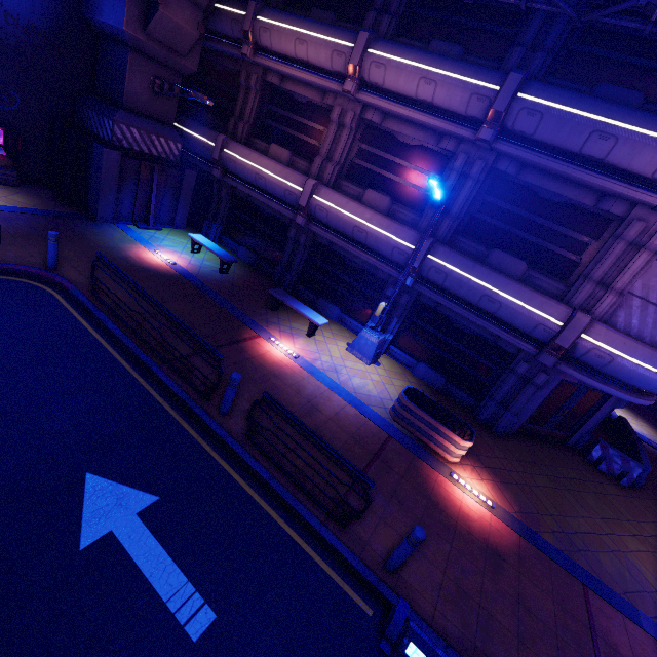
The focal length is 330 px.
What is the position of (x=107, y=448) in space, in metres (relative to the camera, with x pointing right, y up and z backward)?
(-3.85, -2.08, -5.71)

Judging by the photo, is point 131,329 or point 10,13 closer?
point 131,329

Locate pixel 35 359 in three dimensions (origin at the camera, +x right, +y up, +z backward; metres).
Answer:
(-5.95, -0.64, -6.66)

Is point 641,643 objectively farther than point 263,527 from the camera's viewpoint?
Yes

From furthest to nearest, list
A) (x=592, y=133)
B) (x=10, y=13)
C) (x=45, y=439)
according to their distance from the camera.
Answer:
(x=10, y=13)
(x=592, y=133)
(x=45, y=439)

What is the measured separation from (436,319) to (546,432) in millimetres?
5791

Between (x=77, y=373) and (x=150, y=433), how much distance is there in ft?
7.06

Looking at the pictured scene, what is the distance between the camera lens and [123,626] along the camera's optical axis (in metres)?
3.96

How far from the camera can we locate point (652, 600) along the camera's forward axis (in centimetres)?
754

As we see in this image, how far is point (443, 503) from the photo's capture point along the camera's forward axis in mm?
7520

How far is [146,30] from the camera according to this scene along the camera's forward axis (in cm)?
1141

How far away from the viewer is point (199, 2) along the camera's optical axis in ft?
38.3

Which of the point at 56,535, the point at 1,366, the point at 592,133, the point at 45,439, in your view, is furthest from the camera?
the point at 592,133

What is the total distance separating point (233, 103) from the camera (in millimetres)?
14984

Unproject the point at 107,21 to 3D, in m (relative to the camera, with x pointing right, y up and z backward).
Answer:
(-7.62, 10.59, -11.31)

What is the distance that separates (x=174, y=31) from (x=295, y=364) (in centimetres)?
1273

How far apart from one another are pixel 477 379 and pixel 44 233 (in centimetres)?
1543

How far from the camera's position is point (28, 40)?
38.2 ft

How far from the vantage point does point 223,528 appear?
5.36 meters

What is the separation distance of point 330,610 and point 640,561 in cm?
903

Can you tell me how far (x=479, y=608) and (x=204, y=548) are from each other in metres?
4.83

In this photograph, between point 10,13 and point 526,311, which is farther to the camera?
point 10,13

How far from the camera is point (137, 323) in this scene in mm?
8609
